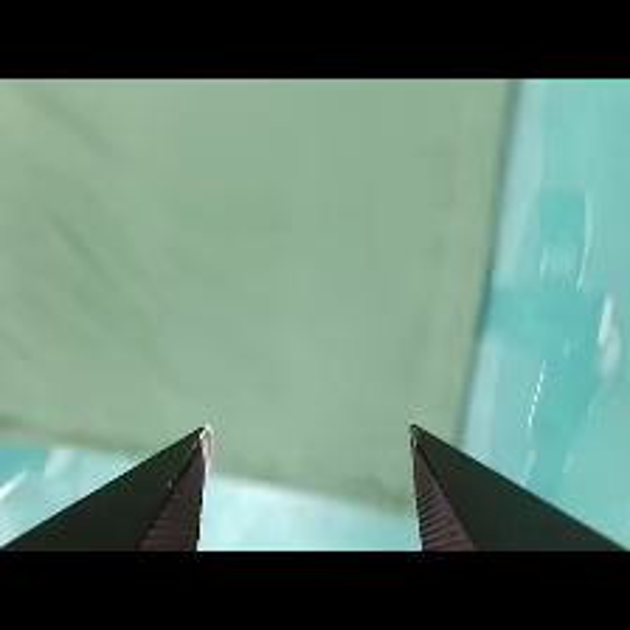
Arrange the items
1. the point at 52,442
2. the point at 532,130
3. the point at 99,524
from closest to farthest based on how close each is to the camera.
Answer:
the point at 99,524 → the point at 532,130 → the point at 52,442

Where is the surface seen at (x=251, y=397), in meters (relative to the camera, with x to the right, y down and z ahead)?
(-0.013, 0.029, 0.395)

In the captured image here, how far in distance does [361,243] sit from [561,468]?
6.34 inches

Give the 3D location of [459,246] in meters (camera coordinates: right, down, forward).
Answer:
(0.098, -0.055, 0.341)

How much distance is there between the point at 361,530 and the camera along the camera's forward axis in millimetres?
390

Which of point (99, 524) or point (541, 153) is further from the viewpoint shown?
point (541, 153)

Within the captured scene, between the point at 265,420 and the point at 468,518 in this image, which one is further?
the point at 265,420

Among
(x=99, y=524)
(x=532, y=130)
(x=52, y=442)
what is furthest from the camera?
(x=52, y=442)

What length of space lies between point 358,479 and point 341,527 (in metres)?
0.035

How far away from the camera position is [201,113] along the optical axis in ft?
1.223

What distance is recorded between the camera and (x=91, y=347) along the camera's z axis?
0.423 meters

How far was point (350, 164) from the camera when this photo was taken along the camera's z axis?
353 millimetres

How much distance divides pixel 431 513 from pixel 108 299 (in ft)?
1.046

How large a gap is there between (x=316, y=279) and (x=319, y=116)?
0.089 m

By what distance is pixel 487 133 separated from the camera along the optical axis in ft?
1.072

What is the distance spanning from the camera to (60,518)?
0.113 m

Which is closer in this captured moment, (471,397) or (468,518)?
(468,518)

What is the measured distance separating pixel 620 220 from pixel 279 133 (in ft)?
0.595

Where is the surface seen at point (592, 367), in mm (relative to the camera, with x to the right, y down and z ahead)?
(162, 9, 329)

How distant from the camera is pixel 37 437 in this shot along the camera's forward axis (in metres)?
0.453

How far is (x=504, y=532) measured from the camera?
0.118 meters

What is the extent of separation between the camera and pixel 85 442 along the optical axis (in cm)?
44.2

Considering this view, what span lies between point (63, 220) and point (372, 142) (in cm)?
19.9
